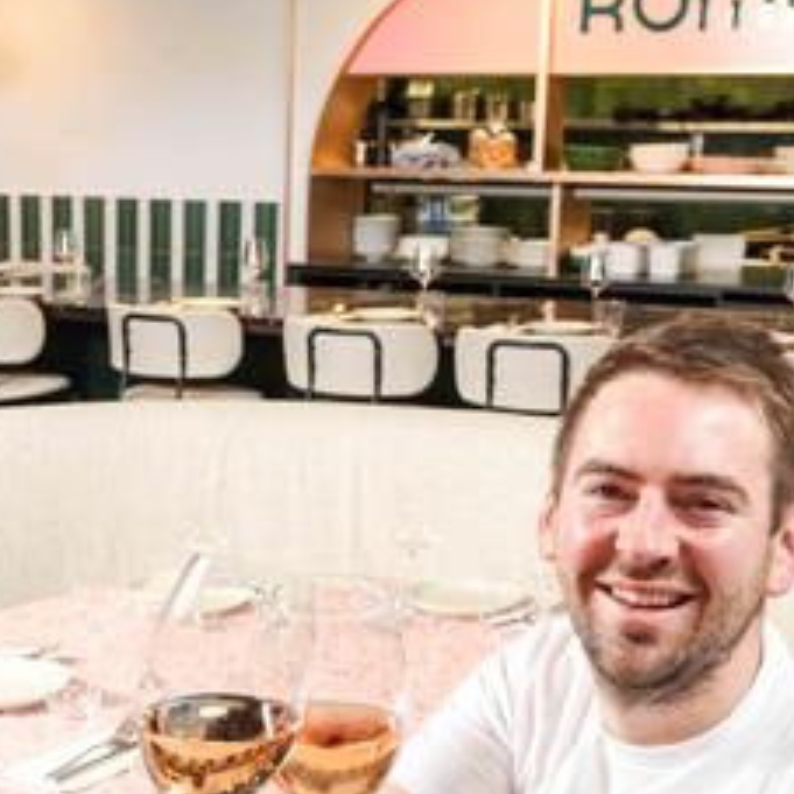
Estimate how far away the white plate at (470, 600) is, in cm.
275.6
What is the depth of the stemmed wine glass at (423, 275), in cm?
644.1
